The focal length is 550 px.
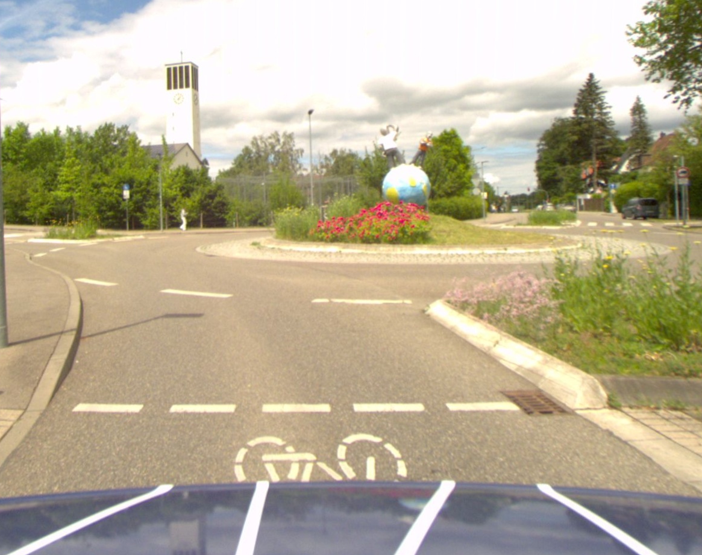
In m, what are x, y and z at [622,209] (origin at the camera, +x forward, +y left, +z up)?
(67.89, -29.87, 8.18)

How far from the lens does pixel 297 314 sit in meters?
8.34

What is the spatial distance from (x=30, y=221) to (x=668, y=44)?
46.8 meters

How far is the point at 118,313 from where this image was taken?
329 inches

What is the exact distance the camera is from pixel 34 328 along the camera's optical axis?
6713 mm

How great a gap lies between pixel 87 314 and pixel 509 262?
36.3 ft

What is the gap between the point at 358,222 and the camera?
65.0ft

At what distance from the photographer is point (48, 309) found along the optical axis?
311 inches

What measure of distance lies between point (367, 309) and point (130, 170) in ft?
109

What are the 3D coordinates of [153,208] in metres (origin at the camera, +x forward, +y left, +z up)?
(36.59, 14.09, 4.78)

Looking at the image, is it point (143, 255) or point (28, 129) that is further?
point (28, 129)

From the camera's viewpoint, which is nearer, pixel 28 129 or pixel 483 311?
pixel 483 311

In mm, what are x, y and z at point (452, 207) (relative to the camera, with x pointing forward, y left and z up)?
(48689, -8174, 6183)

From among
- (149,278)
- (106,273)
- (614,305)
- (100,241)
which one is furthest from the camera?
(100,241)

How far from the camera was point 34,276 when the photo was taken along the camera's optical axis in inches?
459

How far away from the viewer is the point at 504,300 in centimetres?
664

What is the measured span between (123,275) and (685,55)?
41029 mm

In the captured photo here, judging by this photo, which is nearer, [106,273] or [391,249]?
[106,273]

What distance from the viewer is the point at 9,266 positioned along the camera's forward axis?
13.5 metres

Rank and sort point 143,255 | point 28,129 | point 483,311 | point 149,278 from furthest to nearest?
point 28,129 > point 143,255 > point 149,278 > point 483,311

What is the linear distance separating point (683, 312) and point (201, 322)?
5.52 m

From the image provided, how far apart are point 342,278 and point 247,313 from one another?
414cm

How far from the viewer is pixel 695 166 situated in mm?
30725
